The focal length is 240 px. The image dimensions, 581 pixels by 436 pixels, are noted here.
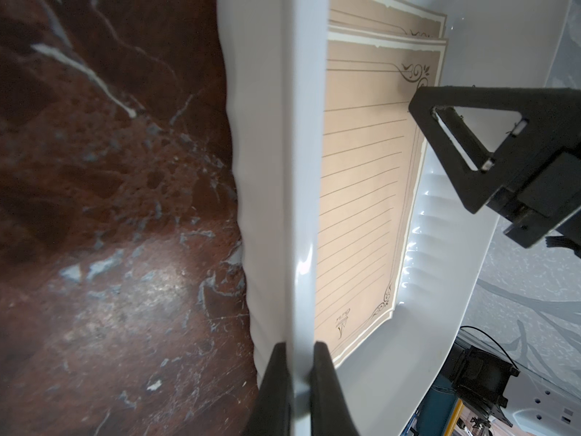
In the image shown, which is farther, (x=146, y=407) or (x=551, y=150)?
(x=146, y=407)

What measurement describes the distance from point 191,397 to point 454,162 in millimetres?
206

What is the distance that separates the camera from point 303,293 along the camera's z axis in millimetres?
68

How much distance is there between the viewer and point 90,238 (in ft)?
0.306

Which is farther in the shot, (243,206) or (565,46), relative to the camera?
(565,46)

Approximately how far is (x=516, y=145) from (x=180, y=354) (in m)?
0.204

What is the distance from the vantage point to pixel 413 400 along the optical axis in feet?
0.812

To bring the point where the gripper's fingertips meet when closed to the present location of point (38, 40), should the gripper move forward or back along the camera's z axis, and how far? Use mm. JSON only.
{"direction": "back", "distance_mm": 24}

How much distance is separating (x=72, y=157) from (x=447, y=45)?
24.5 centimetres

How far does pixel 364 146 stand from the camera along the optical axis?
164 millimetres

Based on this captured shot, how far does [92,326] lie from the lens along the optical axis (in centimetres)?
10.3

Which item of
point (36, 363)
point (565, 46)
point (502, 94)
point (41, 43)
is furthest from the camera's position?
point (565, 46)

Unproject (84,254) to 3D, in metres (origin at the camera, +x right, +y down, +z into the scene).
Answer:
(-0.076, 0.012, 0.094)

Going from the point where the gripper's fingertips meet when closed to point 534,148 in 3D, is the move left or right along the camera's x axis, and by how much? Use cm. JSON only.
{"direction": "right", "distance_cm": 11.5}

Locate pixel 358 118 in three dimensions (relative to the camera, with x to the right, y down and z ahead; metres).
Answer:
(0.044, -0.059, 0.152)

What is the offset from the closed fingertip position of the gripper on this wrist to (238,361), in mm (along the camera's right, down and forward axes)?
(-39, 39, 68)

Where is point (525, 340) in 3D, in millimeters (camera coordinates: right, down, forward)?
(635, 309, 628)

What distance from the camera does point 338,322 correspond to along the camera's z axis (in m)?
0.213

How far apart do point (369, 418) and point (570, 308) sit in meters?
0.641

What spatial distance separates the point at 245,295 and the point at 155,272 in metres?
0.054

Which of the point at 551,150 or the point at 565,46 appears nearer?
the point at 551,150

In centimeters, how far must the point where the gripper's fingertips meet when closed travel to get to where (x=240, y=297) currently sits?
6.2

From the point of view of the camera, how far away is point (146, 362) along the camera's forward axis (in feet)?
0.402

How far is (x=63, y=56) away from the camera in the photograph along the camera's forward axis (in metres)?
0.075

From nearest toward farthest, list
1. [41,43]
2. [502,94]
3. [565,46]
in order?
[41,43] → [502,94] → [565,46]

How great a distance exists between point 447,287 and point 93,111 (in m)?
0.317

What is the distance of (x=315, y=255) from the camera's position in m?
0.068
